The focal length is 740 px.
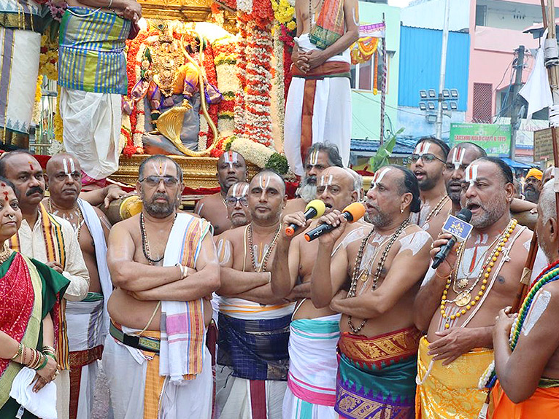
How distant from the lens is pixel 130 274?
4331 mm

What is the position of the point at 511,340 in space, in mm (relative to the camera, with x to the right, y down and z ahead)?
(941, 534, 2945)

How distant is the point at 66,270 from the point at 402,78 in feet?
70.8

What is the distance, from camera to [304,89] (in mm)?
7520

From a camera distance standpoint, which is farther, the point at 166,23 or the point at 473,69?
the point at 473,69

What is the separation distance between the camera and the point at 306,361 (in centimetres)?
434

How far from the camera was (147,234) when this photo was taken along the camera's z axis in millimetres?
4601

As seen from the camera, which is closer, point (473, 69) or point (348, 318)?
point (348, 318)

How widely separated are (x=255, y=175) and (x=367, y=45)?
5256 millimetres

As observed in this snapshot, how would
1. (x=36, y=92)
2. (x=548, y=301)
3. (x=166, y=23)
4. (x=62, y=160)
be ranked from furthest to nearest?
(x=166, y=23) → (x=36, y=92) → (x=62, y=160) → (x=548, y=301)

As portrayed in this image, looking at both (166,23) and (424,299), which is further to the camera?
(166,23)

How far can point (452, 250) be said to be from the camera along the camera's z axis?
3718 mm

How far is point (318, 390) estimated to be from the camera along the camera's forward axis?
169 inches

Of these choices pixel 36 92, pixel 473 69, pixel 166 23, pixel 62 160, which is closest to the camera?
pixel 62 160

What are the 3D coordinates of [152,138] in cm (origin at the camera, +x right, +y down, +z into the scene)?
(-153, -86, 907)

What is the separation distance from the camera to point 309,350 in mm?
4337

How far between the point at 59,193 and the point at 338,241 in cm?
199

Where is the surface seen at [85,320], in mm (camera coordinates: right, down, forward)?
(-1277, 735, 4945)

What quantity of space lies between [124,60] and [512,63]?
777 inches

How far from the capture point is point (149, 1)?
9.28 metres

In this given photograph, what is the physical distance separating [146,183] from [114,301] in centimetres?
75

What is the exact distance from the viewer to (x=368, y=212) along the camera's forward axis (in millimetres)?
4145

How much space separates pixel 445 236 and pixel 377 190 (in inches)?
28.0
